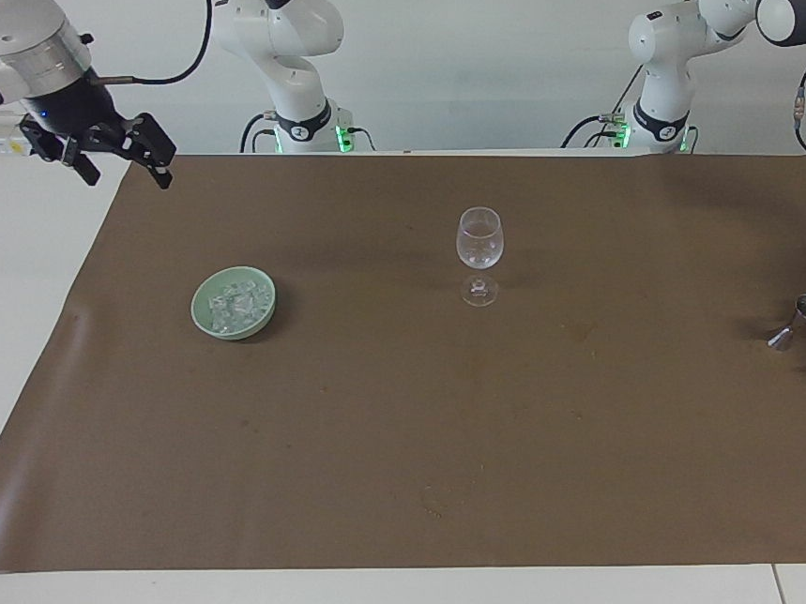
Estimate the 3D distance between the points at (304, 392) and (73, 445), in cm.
34.1
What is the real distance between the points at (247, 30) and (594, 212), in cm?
75.1
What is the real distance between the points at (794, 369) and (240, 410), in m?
0.906
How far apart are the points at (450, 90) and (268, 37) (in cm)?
83.3
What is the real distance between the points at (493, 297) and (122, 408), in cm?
62.2
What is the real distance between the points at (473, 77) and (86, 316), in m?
1.259
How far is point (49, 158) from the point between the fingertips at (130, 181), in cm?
8.3
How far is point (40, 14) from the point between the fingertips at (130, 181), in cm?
23.4
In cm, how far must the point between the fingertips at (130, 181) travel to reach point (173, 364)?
36.2
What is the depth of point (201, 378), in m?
0.937
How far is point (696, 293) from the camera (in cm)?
104.5
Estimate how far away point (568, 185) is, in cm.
120.7
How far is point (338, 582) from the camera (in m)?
0.771
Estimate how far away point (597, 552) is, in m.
0.794
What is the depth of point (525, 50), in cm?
175.1
